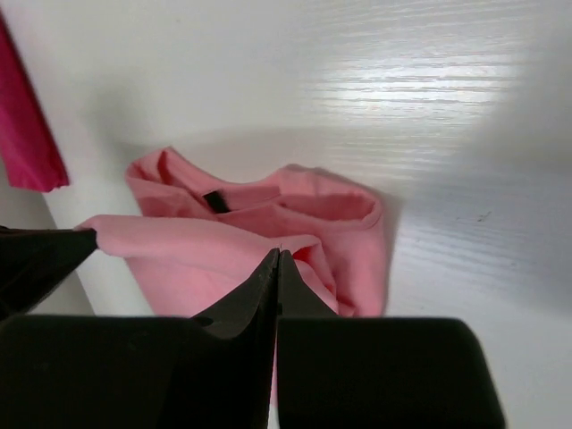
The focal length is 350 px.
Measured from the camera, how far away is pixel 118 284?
0.508 m

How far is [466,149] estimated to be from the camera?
145 mm

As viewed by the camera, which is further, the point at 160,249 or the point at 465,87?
the point at 160,249

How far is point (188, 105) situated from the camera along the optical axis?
0.805ft

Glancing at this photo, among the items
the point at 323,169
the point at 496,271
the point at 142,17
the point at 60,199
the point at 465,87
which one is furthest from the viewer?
the point at 60,199

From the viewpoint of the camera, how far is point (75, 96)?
0.350 m

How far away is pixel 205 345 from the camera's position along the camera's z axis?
41 mm

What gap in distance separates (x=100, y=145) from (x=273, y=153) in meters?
0.238

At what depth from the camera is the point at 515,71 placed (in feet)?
0.409

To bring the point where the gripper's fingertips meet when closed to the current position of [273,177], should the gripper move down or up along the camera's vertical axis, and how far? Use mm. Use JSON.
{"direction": "up", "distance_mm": 41}

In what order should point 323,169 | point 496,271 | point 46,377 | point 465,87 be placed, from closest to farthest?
point 46,377, point 465,87, point 496,271, point 323,169

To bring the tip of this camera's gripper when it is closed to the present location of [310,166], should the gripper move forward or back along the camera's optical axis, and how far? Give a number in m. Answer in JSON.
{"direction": "forward", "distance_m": 0.051}

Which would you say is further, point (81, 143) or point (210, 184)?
point (81, 143)

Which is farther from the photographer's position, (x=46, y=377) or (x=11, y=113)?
(x=11, y=113)

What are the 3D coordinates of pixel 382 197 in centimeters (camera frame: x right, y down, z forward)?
(4.5, -0.8, 17.9)

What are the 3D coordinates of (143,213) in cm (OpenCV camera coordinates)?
(-13.3, 0.1, 30.8)

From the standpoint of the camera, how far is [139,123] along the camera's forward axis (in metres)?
0.295

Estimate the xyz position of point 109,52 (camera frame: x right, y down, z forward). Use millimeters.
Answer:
(-149, -129, 280)

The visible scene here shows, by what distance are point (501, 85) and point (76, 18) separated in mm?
327

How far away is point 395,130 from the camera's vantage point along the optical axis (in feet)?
0.528

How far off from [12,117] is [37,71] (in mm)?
68

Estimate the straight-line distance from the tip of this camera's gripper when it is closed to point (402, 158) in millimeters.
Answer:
73

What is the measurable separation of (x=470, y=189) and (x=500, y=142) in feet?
0.077

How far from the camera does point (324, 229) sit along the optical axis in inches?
7.90

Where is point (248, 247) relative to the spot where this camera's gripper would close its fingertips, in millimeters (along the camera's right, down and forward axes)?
(-22, 3, 67)

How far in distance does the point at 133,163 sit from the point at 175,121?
2.80 inches

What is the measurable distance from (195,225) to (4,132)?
0.343 metres
